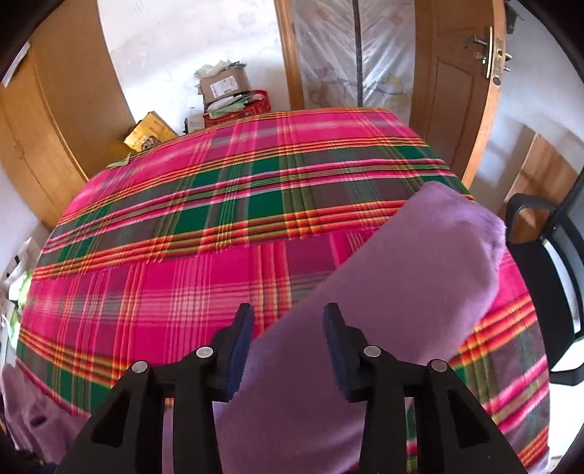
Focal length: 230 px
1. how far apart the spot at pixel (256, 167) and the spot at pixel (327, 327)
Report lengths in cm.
22.0 centimeters
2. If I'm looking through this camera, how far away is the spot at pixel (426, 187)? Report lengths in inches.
7.4 inches
